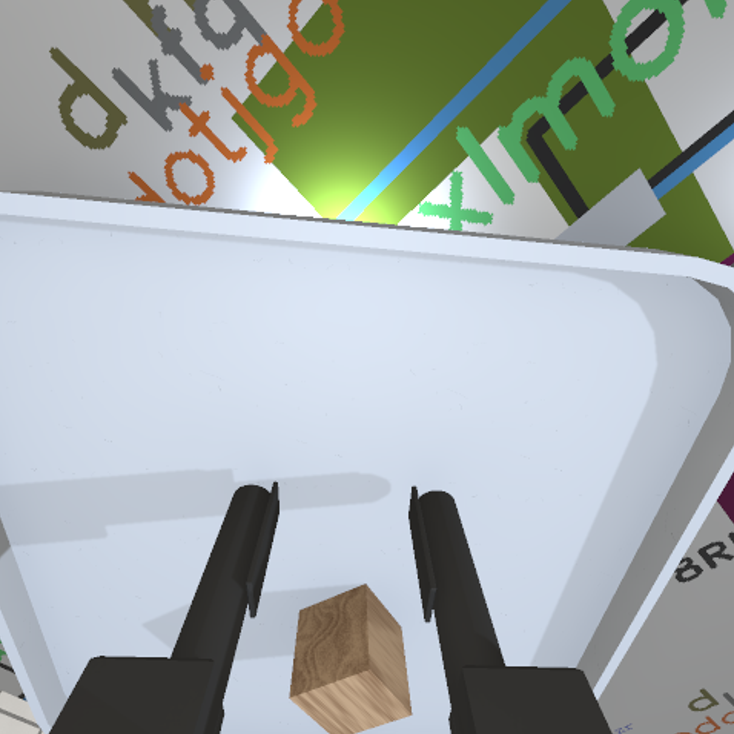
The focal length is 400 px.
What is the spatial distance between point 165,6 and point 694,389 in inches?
6.38

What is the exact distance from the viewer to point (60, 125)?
0.289 ft

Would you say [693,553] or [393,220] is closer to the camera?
[393,220]

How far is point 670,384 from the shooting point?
11.8 centimetres

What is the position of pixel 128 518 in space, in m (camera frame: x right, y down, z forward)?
(-0.080, 0.051, 0.130)

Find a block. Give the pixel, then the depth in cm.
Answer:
[350, 664], 12.4 cm

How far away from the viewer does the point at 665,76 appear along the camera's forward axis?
90 millimetres

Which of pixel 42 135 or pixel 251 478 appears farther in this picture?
pixel 251 478

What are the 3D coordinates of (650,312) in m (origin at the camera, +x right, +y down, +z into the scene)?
(0.075, -0.014, 0.109)

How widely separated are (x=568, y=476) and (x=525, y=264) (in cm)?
7.2

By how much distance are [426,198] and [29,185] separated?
0.308 feet

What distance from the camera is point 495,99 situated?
0.296 feet

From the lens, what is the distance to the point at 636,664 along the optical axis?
0.585ft

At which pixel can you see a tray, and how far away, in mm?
(335,401), 116 mm

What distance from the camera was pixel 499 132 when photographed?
0.305ft

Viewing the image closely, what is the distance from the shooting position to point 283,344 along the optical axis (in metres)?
0.108

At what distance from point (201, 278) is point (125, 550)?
0.103m

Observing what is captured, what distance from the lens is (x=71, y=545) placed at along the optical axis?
0.440 ft
